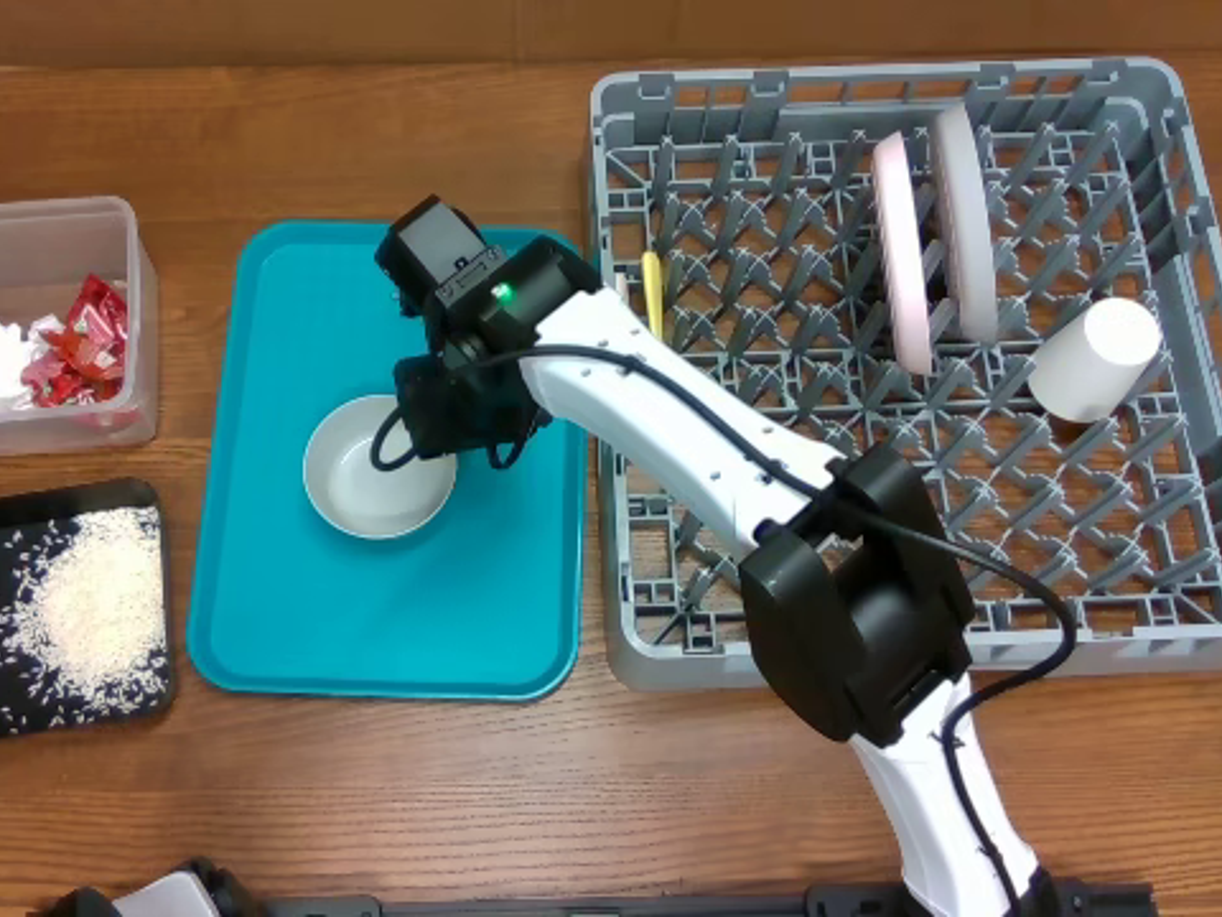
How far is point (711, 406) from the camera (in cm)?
55.9
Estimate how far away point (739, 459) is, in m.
0.538
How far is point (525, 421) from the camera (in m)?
0.806
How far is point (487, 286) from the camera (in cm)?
63.6
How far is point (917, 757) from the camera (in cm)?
57.9
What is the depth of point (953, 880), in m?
0.639
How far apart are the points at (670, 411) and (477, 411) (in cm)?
22.2
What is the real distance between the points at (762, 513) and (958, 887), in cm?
27.9
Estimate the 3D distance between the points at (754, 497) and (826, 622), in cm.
6.3
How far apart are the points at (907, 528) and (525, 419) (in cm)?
34.0
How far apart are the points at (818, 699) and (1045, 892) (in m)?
0.256
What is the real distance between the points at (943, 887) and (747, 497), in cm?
28.9
